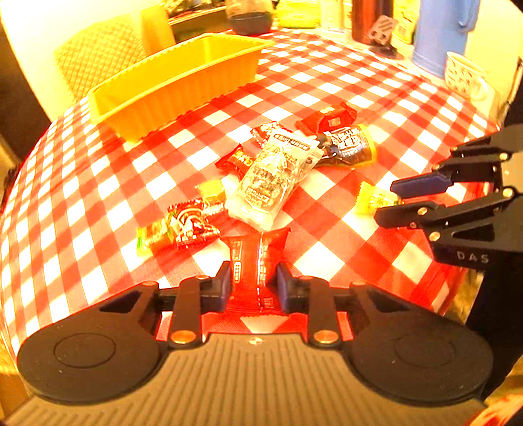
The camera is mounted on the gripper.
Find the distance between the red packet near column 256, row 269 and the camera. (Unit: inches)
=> Approx. 5.5 in
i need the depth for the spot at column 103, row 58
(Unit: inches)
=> Approx. 33.2 in
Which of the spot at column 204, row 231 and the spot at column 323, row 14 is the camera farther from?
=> The spot at column 323, row 14
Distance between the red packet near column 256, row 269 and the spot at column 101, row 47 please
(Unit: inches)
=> Approx. 49.8 in
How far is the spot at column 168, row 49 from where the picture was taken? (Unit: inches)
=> Approx. 15.2 in
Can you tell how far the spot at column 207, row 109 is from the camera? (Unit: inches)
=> Approx. 12.8 in
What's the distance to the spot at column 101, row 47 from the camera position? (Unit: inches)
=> Approx. 31.5 in
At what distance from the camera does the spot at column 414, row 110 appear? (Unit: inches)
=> Approx. 11.0 in
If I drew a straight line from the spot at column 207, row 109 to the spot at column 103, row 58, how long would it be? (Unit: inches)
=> Approx. 39.9 in
